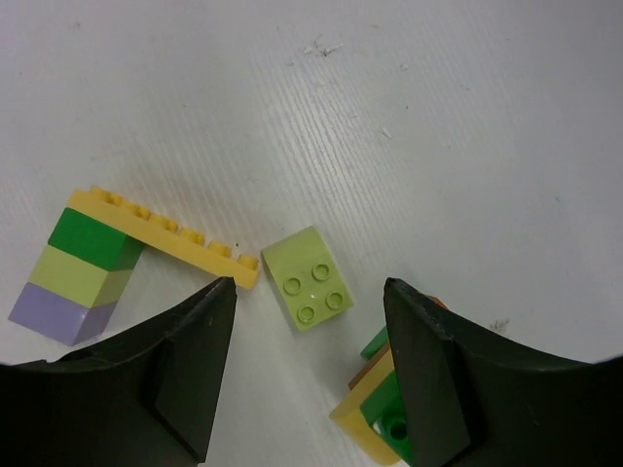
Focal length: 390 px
**Is the target, the dark green brick seen at (83,237), left or right of where the fingers are?**
left

**For this frame, decide whether the end effector is aligned with the long yellow brick seen at (157,231) to within 3.9 centimeters. Reply YES or NO.**
NO

**Give the lateral move that would center the gripper on the lilac brick seen at (44,311).**
left by 11.9 centimeters

**If the hand keeps moving straight where it points, how far until the fingertips are level with the long yellow brick seen at (157,231)?**
3.5 centimeters

**how far forward must the claw go to be level with the dark green brick seen at (83,237)**
2.9 centimeters

